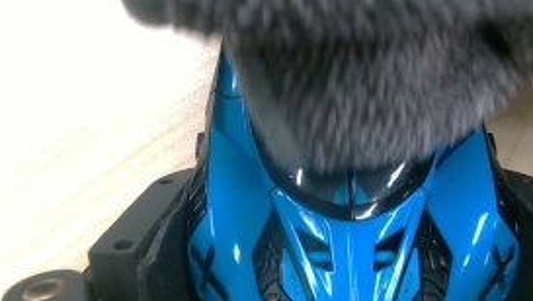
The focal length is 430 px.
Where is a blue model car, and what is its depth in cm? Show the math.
Position in the image: (352, 262)
Opposite edges: (189, 205), (506, 296)
Apparent size = √((506 − 189)² + (296 − 205)²) = 330 px
True size ≈ 5.7 cm
Distance = focal length × true size / apparent size = 430 × 5.7 / 330 = 7.4 cm
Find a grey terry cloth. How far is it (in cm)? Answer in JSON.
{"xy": [389, 30], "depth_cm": 6.5}
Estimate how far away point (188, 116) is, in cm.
12.8
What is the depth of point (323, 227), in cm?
7.0
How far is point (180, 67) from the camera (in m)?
0.14
